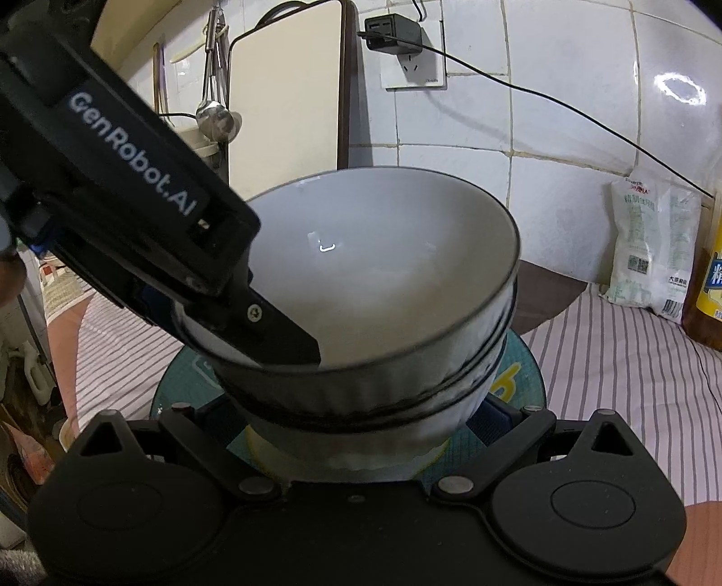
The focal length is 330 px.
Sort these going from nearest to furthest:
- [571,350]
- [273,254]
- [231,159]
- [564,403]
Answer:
[273,254] → [564,403] → [571,350] → [231,159]

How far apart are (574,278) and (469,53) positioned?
0.951ft

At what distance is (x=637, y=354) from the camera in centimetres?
20.9

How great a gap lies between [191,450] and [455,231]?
111 mm

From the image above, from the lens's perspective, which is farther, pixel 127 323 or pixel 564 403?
pixel 127 323

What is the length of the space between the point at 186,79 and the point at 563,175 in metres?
0.791

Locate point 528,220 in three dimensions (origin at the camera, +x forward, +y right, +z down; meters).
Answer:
(0.348, 0.203, -0.107)

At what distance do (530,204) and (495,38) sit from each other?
20.4 centimetres

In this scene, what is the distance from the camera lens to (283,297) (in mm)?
143

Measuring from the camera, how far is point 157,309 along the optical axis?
0.405 feet

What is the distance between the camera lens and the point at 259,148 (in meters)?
0.487

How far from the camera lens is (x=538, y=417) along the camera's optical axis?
0.079 meters

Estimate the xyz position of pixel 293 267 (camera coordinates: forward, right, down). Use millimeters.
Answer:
(145, -28, -19)

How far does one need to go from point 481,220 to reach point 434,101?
0.331m

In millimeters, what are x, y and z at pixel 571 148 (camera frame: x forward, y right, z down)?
(276, 233, -176)

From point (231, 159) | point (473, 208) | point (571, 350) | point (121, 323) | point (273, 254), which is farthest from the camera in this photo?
point (231, 159)

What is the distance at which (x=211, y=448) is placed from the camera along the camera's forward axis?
2.62 inches

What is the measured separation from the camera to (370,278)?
145 millimetres

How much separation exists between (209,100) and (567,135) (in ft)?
1.838

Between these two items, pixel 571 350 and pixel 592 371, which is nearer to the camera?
pixel 592 371

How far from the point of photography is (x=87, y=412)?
0.194m

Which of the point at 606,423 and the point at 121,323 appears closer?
the point at 606,423

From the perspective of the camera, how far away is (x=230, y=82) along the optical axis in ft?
1.559
